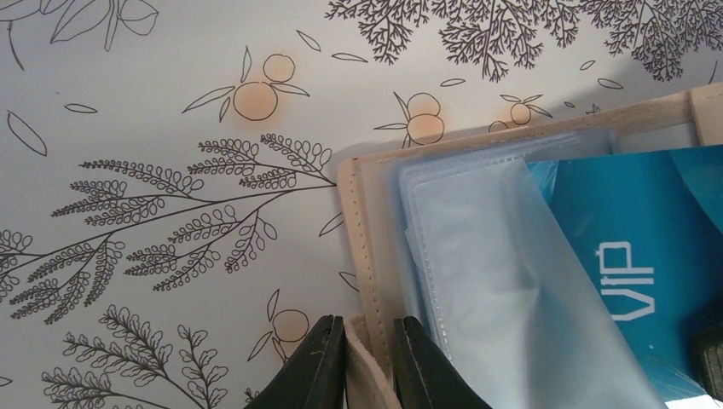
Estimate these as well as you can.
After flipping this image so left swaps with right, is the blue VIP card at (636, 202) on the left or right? left
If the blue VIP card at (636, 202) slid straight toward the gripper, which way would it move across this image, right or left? left
